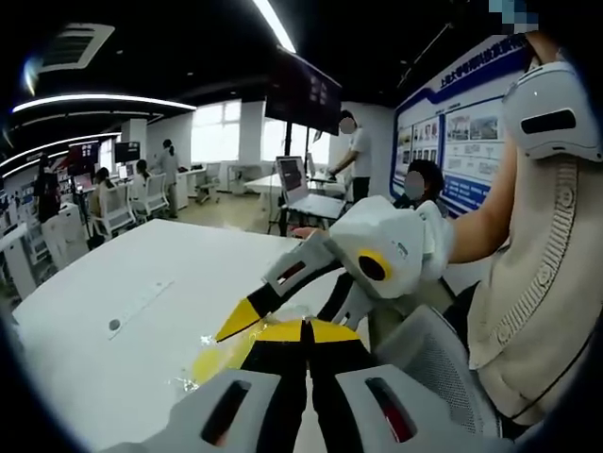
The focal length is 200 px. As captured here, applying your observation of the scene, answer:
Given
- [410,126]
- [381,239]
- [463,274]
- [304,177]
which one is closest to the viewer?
[381,239]

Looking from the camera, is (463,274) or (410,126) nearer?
(463,274)

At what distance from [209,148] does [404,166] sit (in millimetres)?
4898

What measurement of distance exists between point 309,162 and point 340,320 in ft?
6.436

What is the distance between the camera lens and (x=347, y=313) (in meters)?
0.160

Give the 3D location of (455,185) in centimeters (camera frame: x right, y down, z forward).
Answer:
(162.0, -43.5, 162.3)

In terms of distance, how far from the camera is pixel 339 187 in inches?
84.61

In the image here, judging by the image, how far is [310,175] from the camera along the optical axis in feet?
6.558

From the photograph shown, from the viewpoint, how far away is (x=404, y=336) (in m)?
0.293

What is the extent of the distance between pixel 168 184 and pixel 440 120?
14.346 feet

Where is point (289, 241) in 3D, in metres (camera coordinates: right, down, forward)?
(-0.053, 0.063, 0.860)

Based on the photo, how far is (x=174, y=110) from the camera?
438.8cm

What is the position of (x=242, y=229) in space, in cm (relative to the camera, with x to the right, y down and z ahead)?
(-89.0, 5.0, 296.1)

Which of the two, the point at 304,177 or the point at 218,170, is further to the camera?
the point at 218,170

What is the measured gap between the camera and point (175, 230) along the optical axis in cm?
87.9

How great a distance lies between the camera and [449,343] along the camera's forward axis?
8.06 inches

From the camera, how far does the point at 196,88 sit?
3.198 metres

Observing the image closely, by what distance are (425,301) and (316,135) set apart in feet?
6.526

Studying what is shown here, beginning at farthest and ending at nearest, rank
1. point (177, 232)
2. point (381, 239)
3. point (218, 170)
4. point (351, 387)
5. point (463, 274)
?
1. point (218, 170)
2. point (463, 274)
3. point (177, 232)
4. point (381, 239)
5. point (351, 387)

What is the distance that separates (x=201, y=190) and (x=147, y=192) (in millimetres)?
2169

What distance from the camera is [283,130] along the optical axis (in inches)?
183.00

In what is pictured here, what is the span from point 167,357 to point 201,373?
114 mm

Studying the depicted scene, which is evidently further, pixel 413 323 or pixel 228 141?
pixel 228 141
